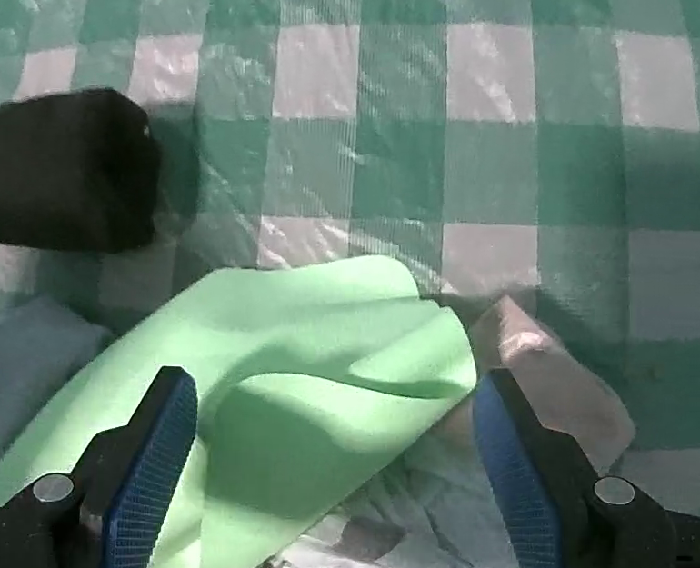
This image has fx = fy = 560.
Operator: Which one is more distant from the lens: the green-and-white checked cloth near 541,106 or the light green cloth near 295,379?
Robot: the green-and-white checked cloth
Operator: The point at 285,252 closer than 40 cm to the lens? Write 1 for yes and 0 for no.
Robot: 1
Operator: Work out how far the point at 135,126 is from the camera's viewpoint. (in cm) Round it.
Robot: 16 cm
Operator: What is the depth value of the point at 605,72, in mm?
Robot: 160 mm
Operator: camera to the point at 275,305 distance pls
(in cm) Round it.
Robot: 15 cm
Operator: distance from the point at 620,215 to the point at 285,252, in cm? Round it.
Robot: 10 cm
